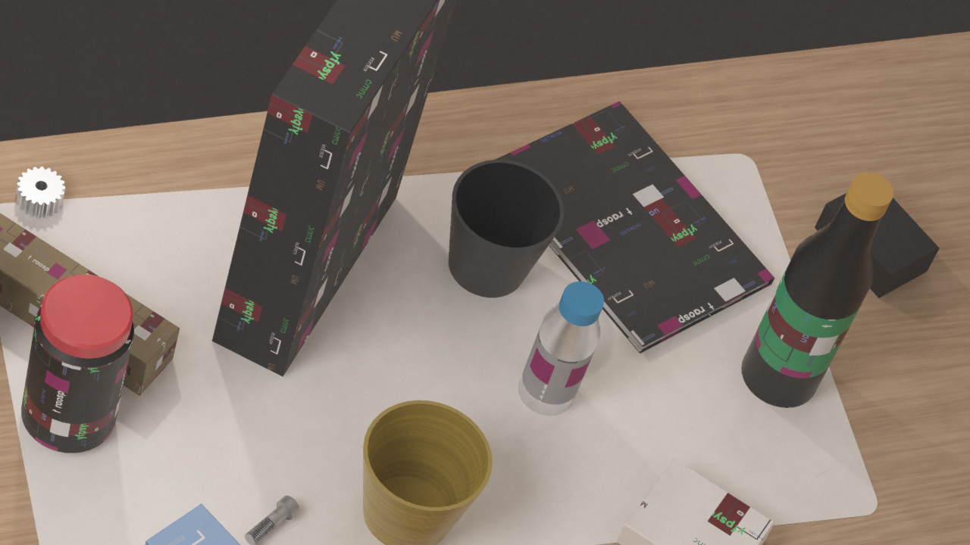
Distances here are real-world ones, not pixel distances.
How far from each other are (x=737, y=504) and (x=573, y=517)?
11.9 centimetres

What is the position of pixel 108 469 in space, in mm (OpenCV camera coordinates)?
(-263, 138, 2172)

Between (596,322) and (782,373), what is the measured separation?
169mm

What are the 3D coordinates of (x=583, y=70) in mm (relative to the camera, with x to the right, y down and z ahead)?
(111, -227, 3479)

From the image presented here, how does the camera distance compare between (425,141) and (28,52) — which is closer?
(425,141)

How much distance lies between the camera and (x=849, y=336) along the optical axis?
2382 millimetres

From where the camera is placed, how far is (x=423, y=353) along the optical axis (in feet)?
7.50

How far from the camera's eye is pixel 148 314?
7.240ft

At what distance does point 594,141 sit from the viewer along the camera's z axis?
7.974ft

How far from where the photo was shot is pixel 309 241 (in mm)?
2123

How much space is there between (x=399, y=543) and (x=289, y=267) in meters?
0.21

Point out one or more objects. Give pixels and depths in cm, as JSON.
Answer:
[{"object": "bottle", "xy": [817, 300], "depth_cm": 222.2}]

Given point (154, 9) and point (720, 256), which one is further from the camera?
point (154, 9)

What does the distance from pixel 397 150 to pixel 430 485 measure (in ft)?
0.81

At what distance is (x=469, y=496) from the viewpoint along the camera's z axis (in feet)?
7.09

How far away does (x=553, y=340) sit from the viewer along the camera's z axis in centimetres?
221.2

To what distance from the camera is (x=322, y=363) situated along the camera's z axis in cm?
226.3
